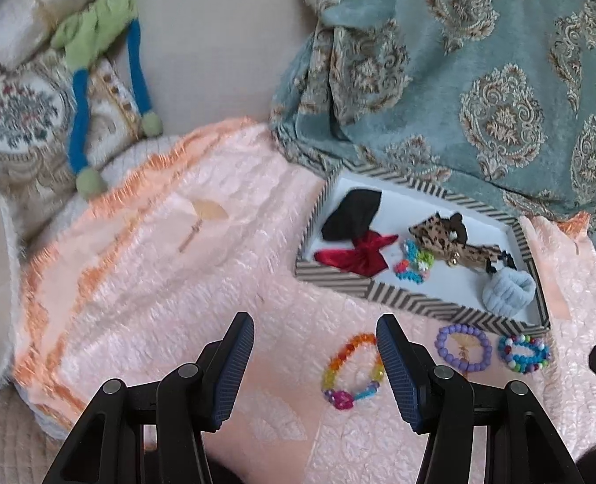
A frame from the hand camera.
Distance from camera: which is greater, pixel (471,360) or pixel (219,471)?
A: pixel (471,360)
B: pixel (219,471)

A

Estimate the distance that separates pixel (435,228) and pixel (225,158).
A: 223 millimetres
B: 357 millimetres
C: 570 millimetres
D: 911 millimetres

B

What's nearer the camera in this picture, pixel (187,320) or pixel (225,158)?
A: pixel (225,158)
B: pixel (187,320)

B

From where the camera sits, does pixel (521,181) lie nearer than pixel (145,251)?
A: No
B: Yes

A

